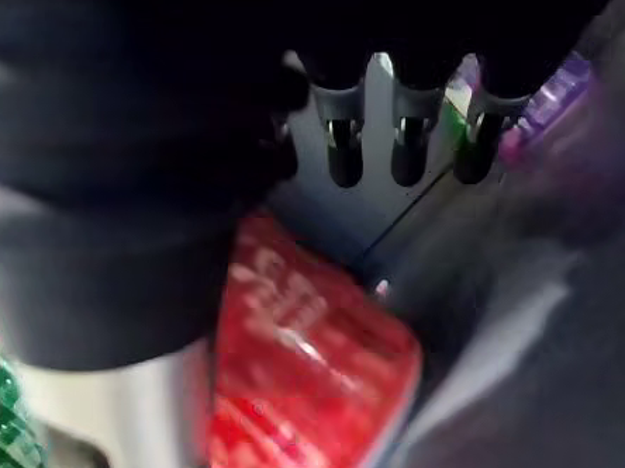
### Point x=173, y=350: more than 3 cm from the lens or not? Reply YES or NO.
YES

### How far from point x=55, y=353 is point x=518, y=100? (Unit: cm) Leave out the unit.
11.4

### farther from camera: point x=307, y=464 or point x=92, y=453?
point x=307, y=464

